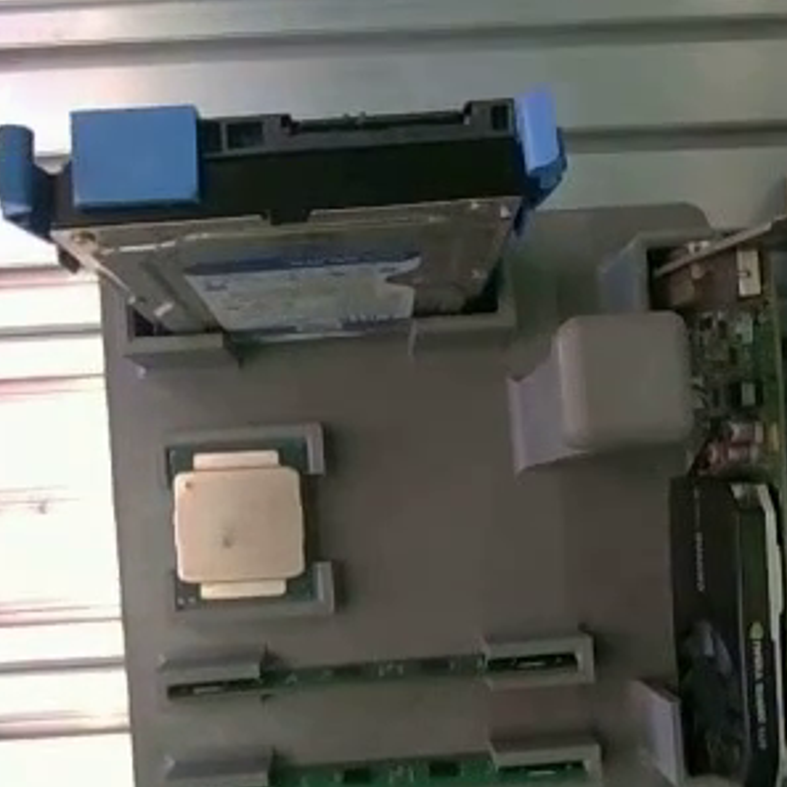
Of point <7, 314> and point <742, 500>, point <7, 314> is lower.
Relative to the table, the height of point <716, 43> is 0.00 m.
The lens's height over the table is 0.38 m.
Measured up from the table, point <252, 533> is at 0.02 m.
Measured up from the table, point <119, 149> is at 0.16 m.
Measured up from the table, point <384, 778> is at 0.02 m.
